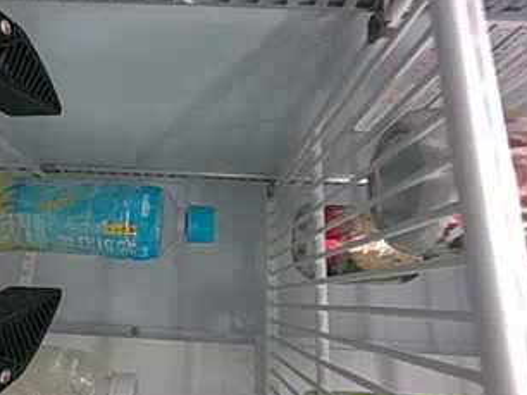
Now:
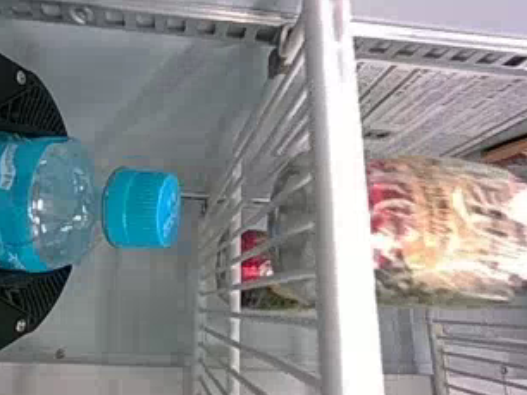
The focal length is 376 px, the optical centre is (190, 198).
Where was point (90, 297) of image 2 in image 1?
[161, 277]
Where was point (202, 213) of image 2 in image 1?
[269, 194]
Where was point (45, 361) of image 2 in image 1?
[123, 336]
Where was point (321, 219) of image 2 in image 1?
[461, 159]
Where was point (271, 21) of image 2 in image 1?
out of view
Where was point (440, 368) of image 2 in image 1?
hidden
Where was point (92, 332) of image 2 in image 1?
[164, 309]
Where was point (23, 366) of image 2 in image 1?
[103, 340]
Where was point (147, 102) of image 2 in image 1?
[233, 80]
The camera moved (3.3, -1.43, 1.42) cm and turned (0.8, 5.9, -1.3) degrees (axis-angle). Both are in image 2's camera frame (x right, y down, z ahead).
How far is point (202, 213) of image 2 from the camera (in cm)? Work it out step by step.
Match in image 1: (269, 194)
Lens distortion: small
Corrected for the turn = (269, 194) rotated by (-0.8, -5.9, 1.3) degrees = (229, 201)
Parallax in x = 229 - 202 = 27 px
Pixels from centre = 229 - 190 = 39 px
Depth = (focal length * move right - pixels from centre * move ahead) / parallax = (376 * 3.3 - 39 * 1.42) / 27 = (1240.8 - 55.38) / 27 = 1185.42 / 27 = 43.9 cm
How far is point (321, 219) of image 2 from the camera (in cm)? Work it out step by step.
Match in image 1: (461, 159)
Lens distortion: small
Corrected for the turn = (461, 159) rotated by (-0.8, -5.9, 1.3) degrees = (406, 172)
Parallax in x = 406 - 321 = 85 px
Pixels from centre = 406 - 190 = 216 px
Depth = (focal length * move right - pixels from centre * move ahead) / parallax = (376 * 3.3 - 216 * 1.42) / 85 = (1240.8 - 306.72) / 85 = 934.08 / 85 = 11.0 cm
